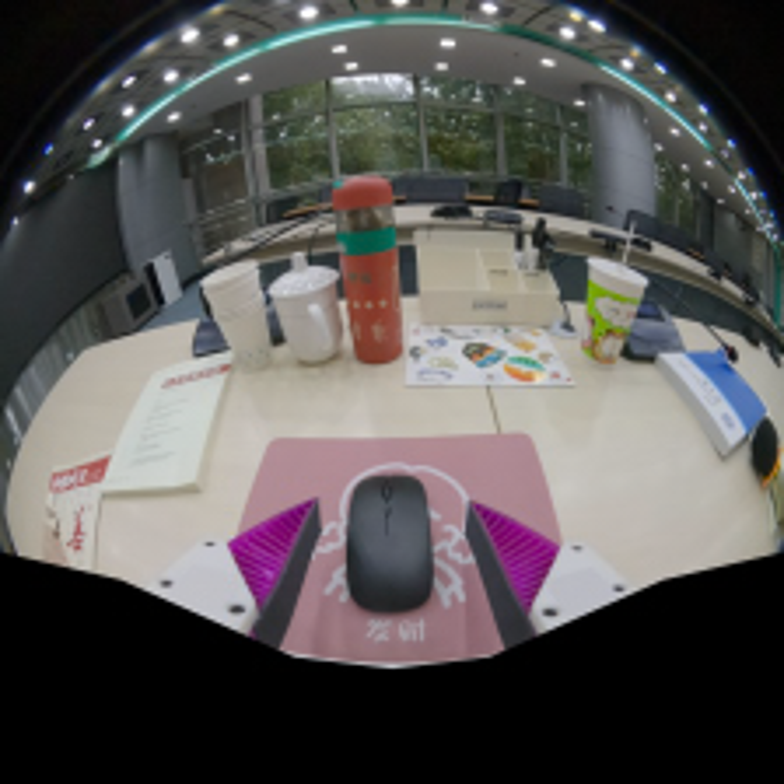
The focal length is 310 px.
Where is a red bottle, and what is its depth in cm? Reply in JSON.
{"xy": [362, 208], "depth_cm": 27.1}
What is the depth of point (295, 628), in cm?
15.4
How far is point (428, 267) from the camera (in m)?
0.466
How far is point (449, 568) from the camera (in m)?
0.187
